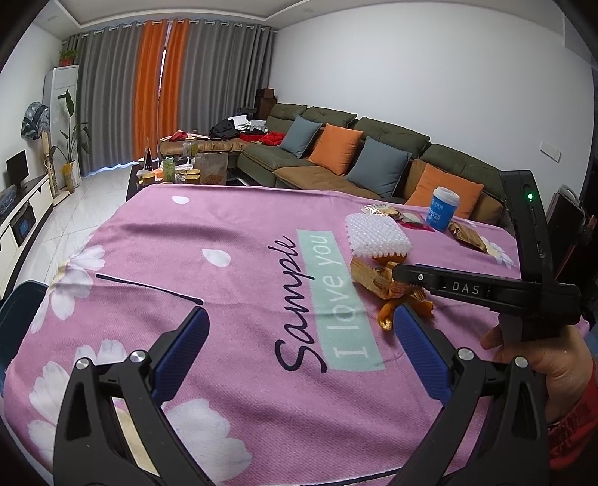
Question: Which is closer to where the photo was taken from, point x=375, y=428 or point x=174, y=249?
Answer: point x=375, y=428

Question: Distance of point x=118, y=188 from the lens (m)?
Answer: 1.958 m

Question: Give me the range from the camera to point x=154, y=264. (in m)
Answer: 0.196 m

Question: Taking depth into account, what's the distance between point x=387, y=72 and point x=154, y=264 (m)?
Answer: 2.354 m

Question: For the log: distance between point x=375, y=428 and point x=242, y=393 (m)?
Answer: 0.090 m

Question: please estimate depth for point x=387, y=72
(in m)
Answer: 1.617 m

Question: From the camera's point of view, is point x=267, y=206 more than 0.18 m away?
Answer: yes

